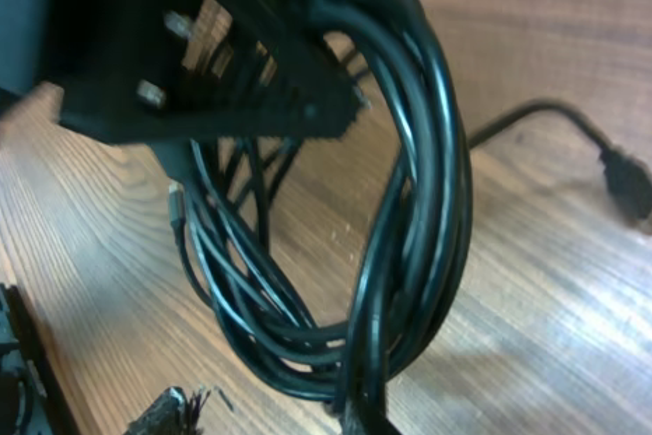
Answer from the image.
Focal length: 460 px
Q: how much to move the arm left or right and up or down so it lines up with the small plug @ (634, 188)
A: 16.9cm right and 0.8cm up should do it.
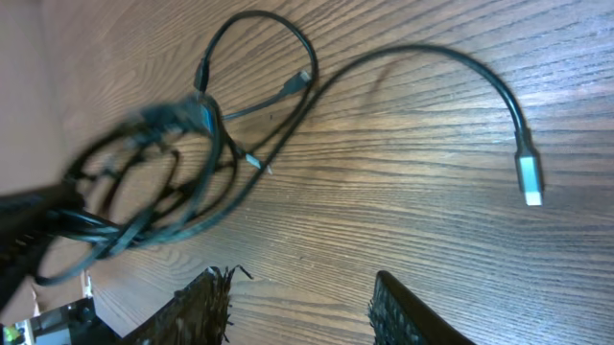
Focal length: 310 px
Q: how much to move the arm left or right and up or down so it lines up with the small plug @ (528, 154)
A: 12.6cm right and 0.7cm up should do it.
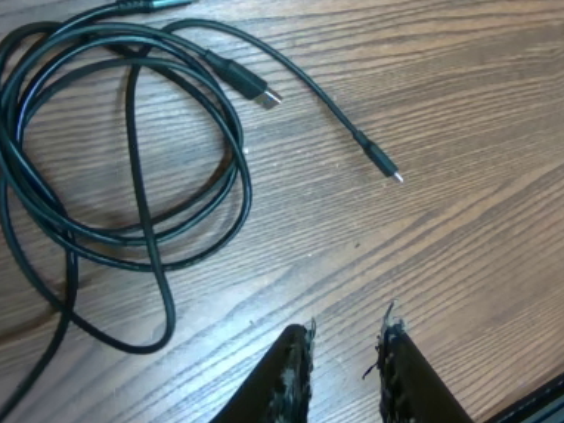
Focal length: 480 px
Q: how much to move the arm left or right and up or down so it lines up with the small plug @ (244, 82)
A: 6.0cm left and 0.4cm up should do it.
